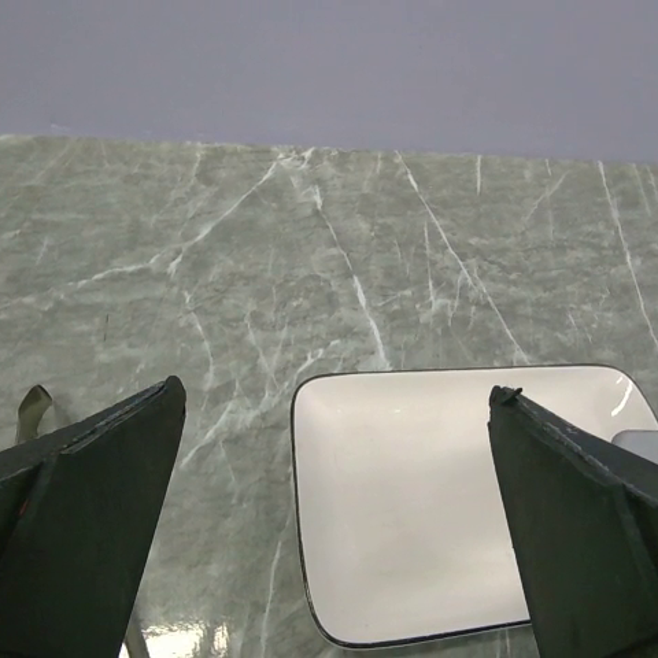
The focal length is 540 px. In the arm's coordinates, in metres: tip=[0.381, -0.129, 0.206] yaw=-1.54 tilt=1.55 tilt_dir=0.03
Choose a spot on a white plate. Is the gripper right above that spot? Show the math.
White plate: pixel (405, 535)
Going straight down, the gripper lands at: (280, 573)
Offset right in the image ≈ 0.069 m
Offset up in the image ≈ 0.022 m
Image right, in the arm's axes = (cos(yaw), sin(yaw)) = (cos(-1.54), sin(-1.54)) = (0.031, -1.000)
Image up, in the arm's axes = (-sin(yaw), cos(yaw)) = (1.000, 0.031)
Move = offset right × image right + offset up × image up = 0.069 × (0.031, -1.000) + 0.022 × (1.000, 0.031) = (0.024, -0.068) m
New position = tip + move = (0.381, -0.129) + (0.024, -0.068) = (0.405, -0.197) m
Distance to move = √(0.024² + (-0.068)²) = 0.072 m
Lined up (within 0.02 m)? 0.072 ≥ 0.02, so no
